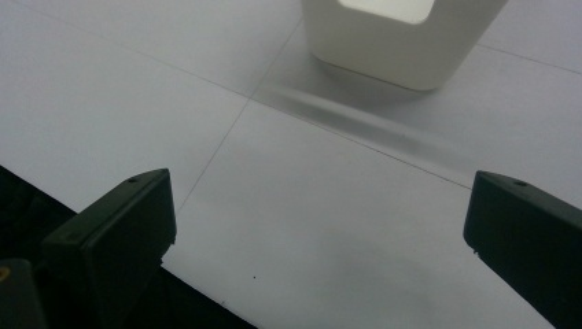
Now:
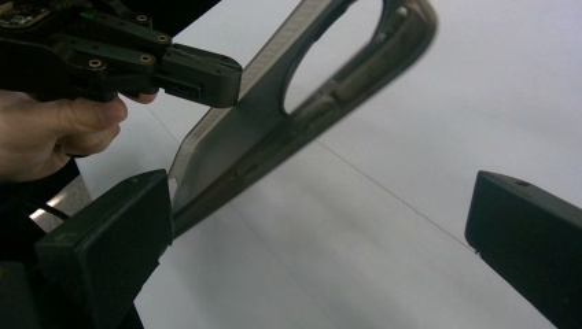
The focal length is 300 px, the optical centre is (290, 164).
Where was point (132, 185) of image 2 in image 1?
on the gripper
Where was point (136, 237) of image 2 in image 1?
on the gripper
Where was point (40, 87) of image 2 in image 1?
out of view
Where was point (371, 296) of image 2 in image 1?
[138, 17]
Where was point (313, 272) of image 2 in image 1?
[89, 17]
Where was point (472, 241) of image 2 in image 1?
on the gripper
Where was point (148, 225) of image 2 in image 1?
on the gripper
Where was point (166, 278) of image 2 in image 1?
out of view
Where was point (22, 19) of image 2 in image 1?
out of view
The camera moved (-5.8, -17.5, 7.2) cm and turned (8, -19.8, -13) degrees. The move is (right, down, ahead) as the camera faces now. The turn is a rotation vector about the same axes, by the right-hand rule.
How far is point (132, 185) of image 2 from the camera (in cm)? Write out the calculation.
Same point in image 1: it moves with the camera, so can't triangulate
Depth by eye: about 7.8 cm
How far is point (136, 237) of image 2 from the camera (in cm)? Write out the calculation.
Same point in image 1: it moves with the camera, so can't triangulate
Depth by eye: about 7.1 cm
